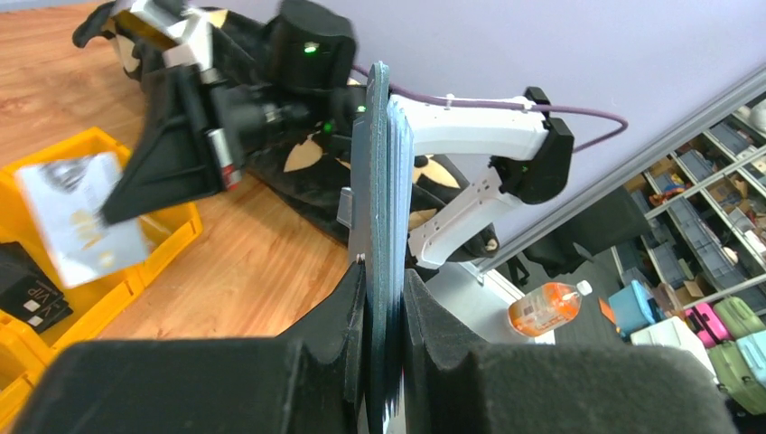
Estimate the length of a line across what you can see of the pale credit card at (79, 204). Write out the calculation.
Real span ≈ 8.7 cm
Edges: (63, 159), (106, 275)
Span in pixels = √((106 - 63)² + (275 - 159)²) = 124 px
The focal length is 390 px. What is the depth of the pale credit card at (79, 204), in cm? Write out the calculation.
Depth = focal length · real span / span in pixels = 390 · 8.7 / 124 = 27.4 cm
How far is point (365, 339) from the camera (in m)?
0.107
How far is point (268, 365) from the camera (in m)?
0.034
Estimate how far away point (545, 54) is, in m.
0.735
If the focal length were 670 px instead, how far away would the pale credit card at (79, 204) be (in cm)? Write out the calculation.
Depth = focal length · real span / span in pixels = 670 · 8.7 / 124 = 47.0 cm
